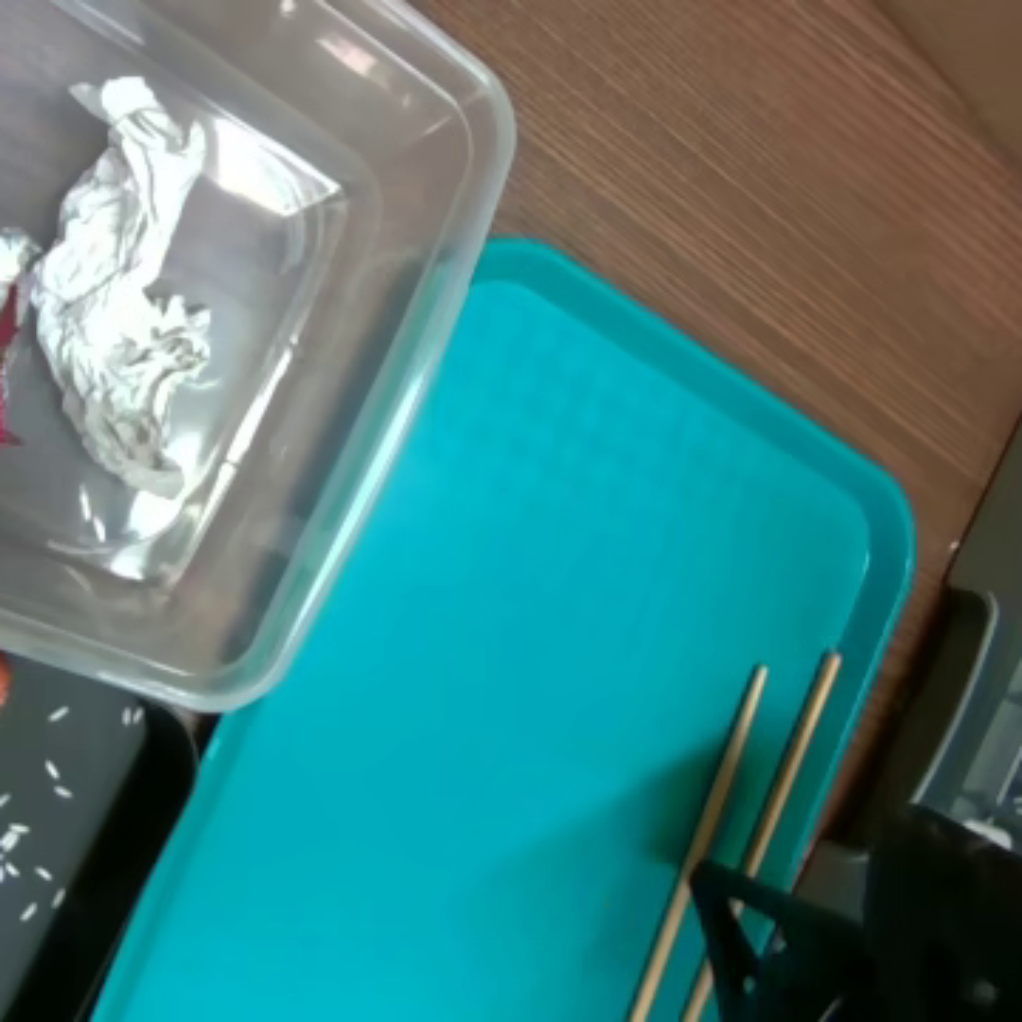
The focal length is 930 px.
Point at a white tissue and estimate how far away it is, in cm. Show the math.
Position in the image: (123, 339)
Edge pixels: (122, 80), (122, 478)
Apparent size = 478 - 80 = 398 px
True size: about 11.8 cm
Distance from the camera = focal length * true size / apparent size = 930 * 11.8 / 398 = 27.6 cm
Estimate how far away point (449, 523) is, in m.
0.369
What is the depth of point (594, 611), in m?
0.402
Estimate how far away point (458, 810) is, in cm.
38.5
